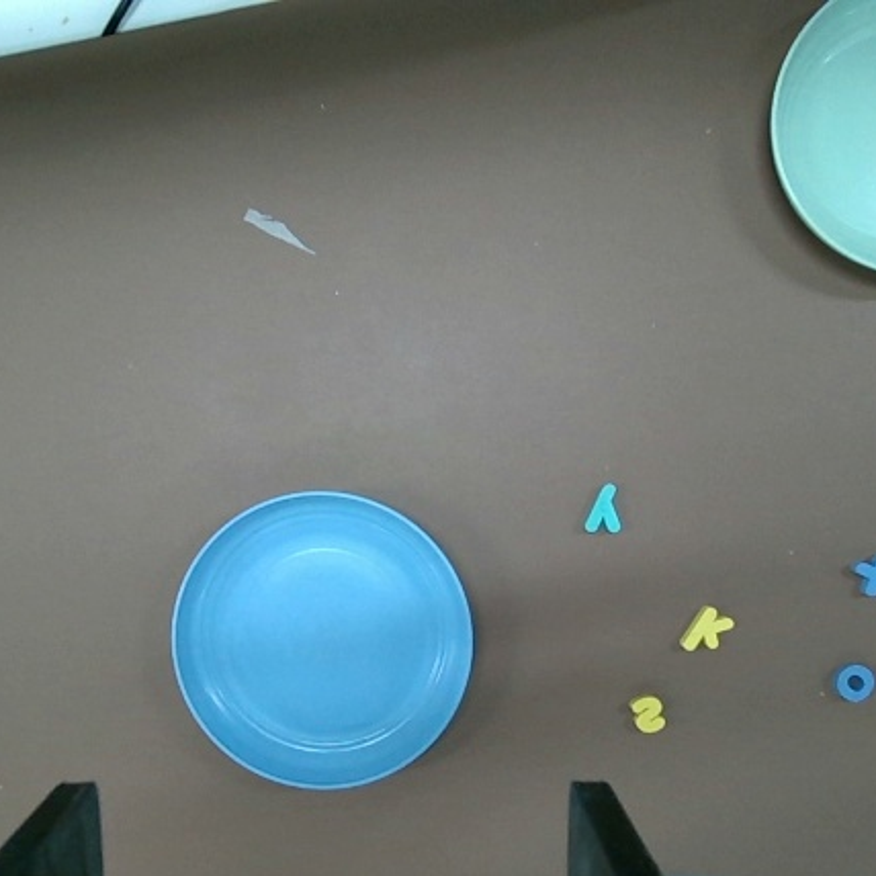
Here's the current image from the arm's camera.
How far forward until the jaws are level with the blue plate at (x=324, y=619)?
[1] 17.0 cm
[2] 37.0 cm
2
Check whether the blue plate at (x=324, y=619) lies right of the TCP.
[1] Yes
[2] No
2
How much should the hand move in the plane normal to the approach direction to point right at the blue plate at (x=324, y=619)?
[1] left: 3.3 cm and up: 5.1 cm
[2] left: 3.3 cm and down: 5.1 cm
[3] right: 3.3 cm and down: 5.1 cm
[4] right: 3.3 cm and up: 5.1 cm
2
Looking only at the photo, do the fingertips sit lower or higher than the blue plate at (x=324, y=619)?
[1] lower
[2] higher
1
